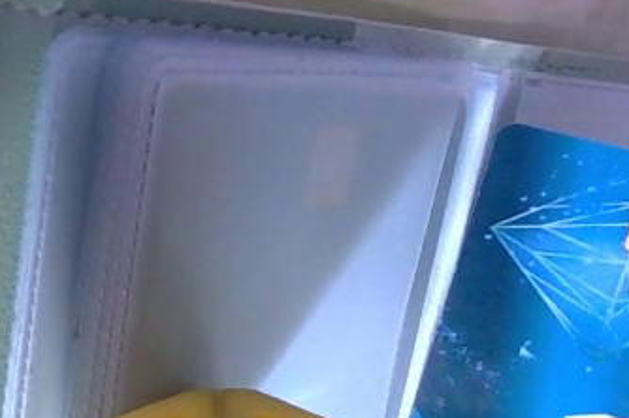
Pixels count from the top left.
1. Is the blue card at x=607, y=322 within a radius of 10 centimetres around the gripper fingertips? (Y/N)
Y
